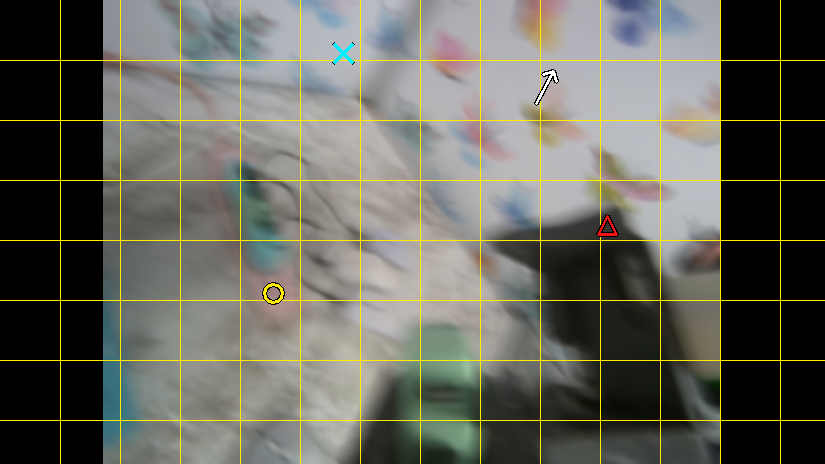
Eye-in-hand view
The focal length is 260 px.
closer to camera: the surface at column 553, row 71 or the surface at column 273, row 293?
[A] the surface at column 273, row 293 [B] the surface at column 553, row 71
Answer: A
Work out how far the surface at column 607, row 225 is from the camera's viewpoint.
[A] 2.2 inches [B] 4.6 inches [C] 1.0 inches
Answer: B
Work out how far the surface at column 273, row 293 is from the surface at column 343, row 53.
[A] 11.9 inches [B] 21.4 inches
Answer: B
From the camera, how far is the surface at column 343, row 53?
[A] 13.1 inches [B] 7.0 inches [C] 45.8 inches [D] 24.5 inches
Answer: D
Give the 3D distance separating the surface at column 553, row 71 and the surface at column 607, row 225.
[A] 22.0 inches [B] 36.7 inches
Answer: A
